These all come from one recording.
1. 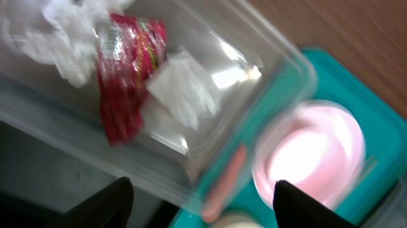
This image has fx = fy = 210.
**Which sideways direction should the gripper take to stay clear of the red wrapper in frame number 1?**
Right.

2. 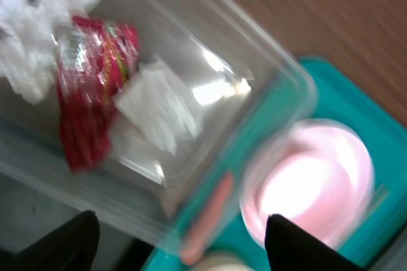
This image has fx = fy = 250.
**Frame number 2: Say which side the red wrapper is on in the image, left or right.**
Left.

